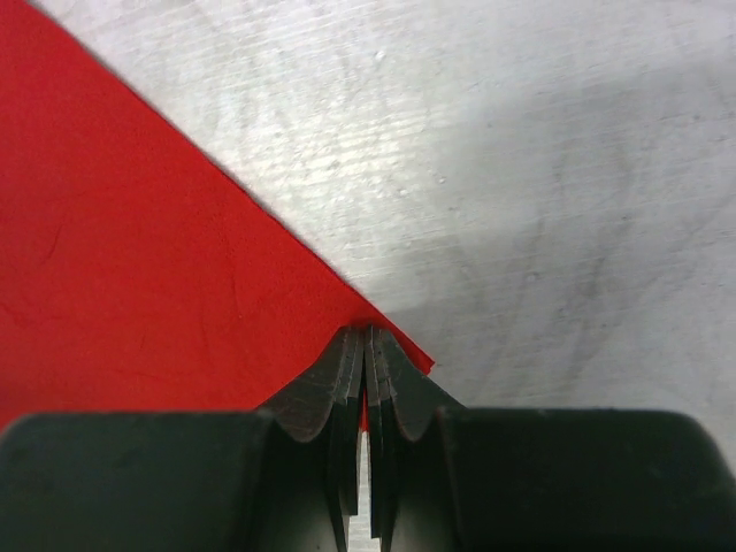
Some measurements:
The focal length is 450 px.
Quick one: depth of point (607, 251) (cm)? 13.0 centimeters
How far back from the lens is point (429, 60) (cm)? 12.7 centimeters
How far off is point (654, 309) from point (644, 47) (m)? 0.072 meters
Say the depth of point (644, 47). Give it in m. 0.116 meters
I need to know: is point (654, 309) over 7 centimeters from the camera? yes
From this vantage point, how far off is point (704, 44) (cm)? 11.4 centimeters
